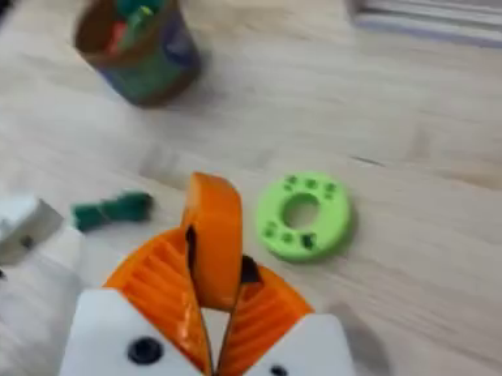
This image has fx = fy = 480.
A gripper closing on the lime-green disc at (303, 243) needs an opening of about nine centimetres.
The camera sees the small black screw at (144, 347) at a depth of fourteen centimetres.
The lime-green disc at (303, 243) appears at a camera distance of forty-one centimetres.
